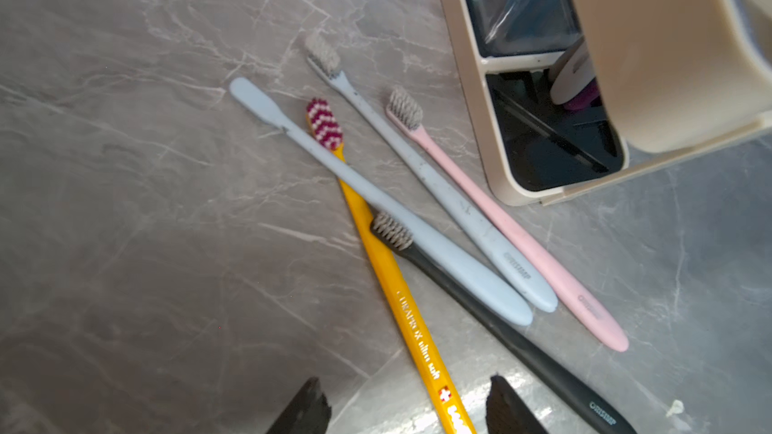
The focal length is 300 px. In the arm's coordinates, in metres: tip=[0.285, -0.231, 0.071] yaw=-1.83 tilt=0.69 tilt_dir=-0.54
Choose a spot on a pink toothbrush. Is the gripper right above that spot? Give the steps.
Pink toothbrush: pixel (521, 238)
Going straight down, the gripper lands at: (382, 352)
Gap right in the picture ≈ 0.074 m
Gap up in the picture ≈ 0.054 m
Picture right, in the arm's axes = (cos(yaw), sin(yaw)) = (cos(-1.83), sin(-1.83)) = (-0.256, -0.967)
Picture up, in the arm's axes = (-sin(yaw), cos(yaw)) = (0.967, -0.256)
Move = gap right · picture right + gap up · picture up = 0.074 · (-0.256, -0.967) + 0.054 · (0.967, -0.256) = (0.033, -0.085) m
Target = tip + move = (0.285, -0.231) + (0.033, -0.085) = (0.318, -0.316) m
Distance to move = √(0.033² + (-0.085)²) = 0.091 m
Lined up (within 0.02 m)? 0.091 ≥ 0.02, so no
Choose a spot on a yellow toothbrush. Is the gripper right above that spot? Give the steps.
Yellow toothbrush: pixel (406, 307)
Going straight down, the gripper lands at: (382, 352)
Gap right in the picture ≈ 0.010 m
Gap up in the picture ≈ 0.020 m
Picture right, in the arm's axes = (cos(yaw), sin(yaw)) = (cos(-1.83), sin(-1.83)) = (-0.256, -0.967)
Picture up, in the arm's axes = (-sin(yaw), cos(yaw)) = (0.967, -0.256)
Move = gap right · picture right + gap up · picture up = 0.010 · (-0.256, -0.967) + 0.020 · (0.967, -0.256) = (0.017, -0.015) m
Target = tip + move = (0.285, -0.231) + (0.017, -0.015) = (0.302, -0.246) m
Distance to move = √(0.017² + (-0.015)²) = 0.023 m
Lined up (within 0.02 m)? 0.023 ≥ 0.02, so no
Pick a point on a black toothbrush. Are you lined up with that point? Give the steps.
Black toothbrush: pixel (499, 332)
Going straight down, the gripper lands at: (382, 352)
Gap right in the picture ≈ 0.058 m
Gap up in the picture ≈ 0.008 m
Picture right, in the arm's axes = (cos(yaw), sin(yaw)) = (cos(-1.83), sin(-1.83)) = (-0.256, -0.967)
Picture up, in the arm's axes = (-sin(yaw), cos(yaw)) = (0.967, -0.256)
Move = gap right · picture right + gap up · picture up = 0.058 · (-0.256, -0.967) + 0.008 · (0.967, -0.256) = (-0.007, -0.058) m
Target = tip + move = (0.285, -0.231) + (-0.007, -0.058) = (0.278, -0.289) m
Distance to move = √((-0.007)² + (-0.058)²) = 0.058 m
Lined up (within 0.02 m)? 0.058 ≥ 0.02, so no
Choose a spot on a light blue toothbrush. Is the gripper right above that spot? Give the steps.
Light blue toothbrush: pixel (416, 229)
Going straight down, the gripper lands at: (382, 352)
Gap right in the picture ≈ 0.014 m
Gap up in the picture ≈ 0.056 m
Picture right, in the arm's axes = (cos(yaw), sin(yaw)) = (cos(-1.83), sin(-1.83)) = (-0.256, -0.967)
Picture up, in the arm's axes = (-sin(yaw), cos(yaw)) = (0.967, -0.256)
Move = gap right · picture right + gap up · picture up = 0.014 · (-0.256, -0.967) + 0.056 · (0.967, -0.256) = (0.051, -0.028) m
Target = tip + move = (0.285, -0.231) + (0.051, -0.028) = (0.336, -0.259) m
Distance to move = √(0.051² + (-0.028)²) = 0.058 m
Lined up (within 0.02 m)? 0.058 ≥ 0.02, so no
